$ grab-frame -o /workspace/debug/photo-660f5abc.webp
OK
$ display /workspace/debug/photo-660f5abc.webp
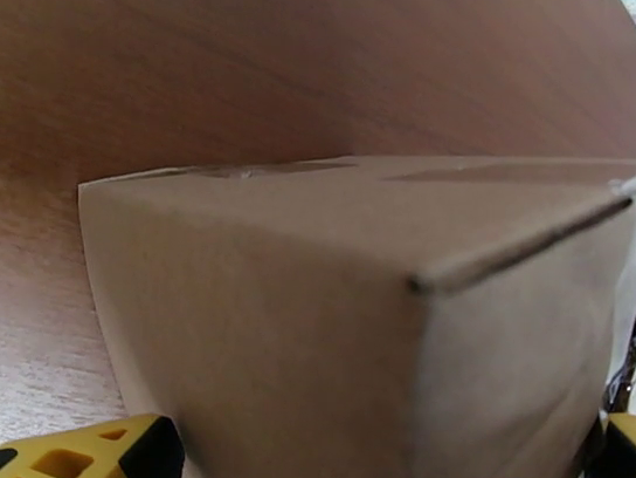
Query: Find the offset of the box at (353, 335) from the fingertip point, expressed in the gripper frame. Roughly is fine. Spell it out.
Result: Left: one centimetre, up: five centimetres, back: two centimetres
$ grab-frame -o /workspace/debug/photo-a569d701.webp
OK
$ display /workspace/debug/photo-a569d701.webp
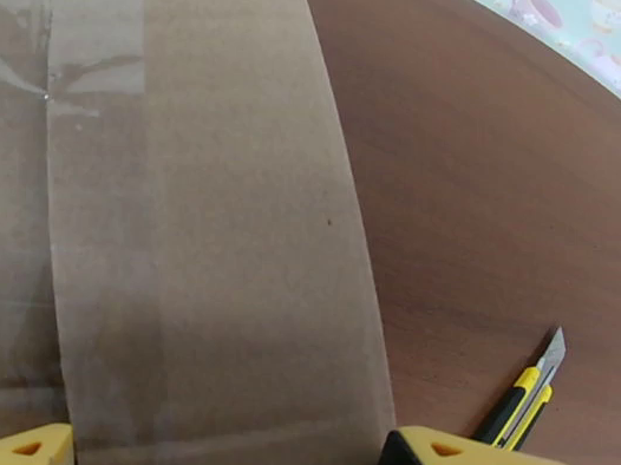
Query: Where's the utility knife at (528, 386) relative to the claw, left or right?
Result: Right
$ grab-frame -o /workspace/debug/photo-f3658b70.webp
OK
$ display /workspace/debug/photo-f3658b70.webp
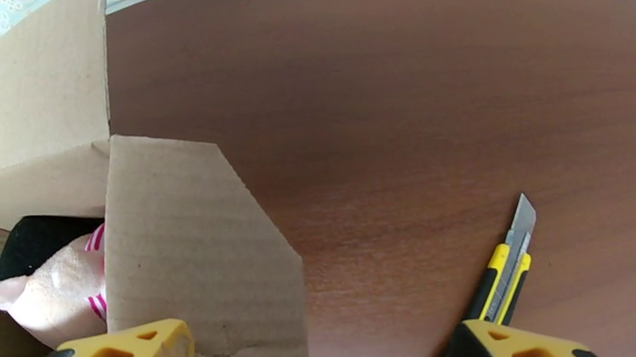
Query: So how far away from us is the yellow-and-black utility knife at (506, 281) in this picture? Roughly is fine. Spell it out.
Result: Twenty-one centimetres
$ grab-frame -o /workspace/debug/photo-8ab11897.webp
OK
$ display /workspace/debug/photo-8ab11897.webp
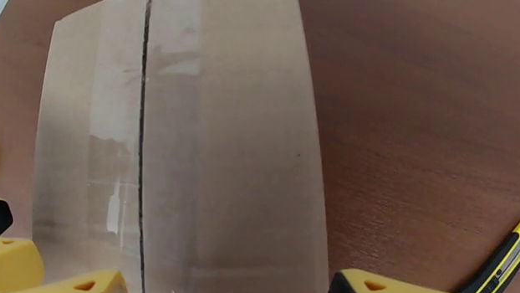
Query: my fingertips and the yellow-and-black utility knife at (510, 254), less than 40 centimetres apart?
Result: Yep
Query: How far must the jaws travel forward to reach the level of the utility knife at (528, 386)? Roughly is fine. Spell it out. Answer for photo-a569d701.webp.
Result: Twelve centimetres
